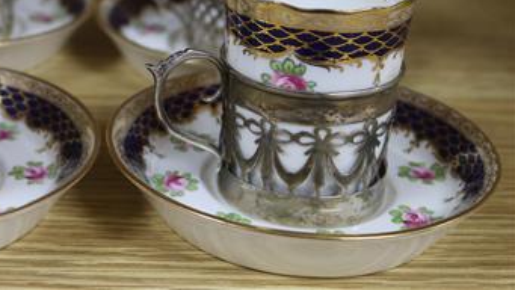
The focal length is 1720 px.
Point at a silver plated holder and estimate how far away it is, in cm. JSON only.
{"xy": [293, 145], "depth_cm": 48.8}
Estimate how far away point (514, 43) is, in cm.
64.5
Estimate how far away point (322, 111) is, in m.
0.482
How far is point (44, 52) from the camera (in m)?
0.614
